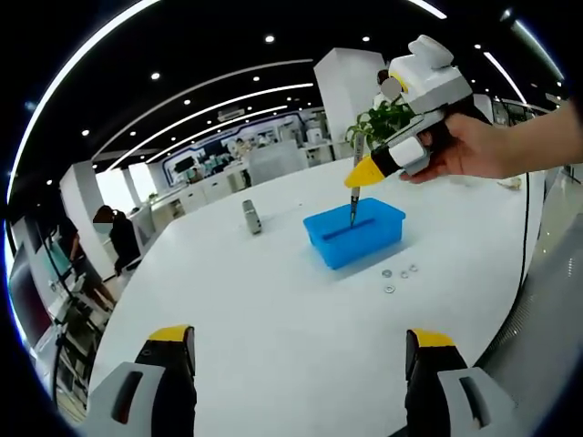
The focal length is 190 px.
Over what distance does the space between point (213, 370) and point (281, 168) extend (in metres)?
1.81

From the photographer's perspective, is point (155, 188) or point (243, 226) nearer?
point (243, 226)

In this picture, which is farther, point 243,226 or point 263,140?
point 263,140

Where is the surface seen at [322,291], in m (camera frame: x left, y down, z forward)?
(-0.032, 0.086, 0.283)

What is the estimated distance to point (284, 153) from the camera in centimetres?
180.1

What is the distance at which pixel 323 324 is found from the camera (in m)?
0.23

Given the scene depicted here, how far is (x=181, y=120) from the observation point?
353.8 centimetres

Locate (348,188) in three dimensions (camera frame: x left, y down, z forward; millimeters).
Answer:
(-165, -165, 653)

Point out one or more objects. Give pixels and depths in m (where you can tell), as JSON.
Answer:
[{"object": "tweezers", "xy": [352, 205], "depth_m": 0.226}, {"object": "container", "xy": [360, 238]}]

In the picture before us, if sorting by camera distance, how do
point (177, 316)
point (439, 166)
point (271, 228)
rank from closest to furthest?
point (439, 166), point (177, 316), point (271, 228)

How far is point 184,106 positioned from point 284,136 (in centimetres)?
262.3

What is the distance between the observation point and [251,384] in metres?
0.17

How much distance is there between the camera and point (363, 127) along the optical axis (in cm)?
67.1

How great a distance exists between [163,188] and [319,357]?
657.2 cm

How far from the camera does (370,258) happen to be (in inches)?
12.58

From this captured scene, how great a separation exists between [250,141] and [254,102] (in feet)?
4.05

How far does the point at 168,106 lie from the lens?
2.67 meters

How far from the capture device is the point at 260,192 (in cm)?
91.2
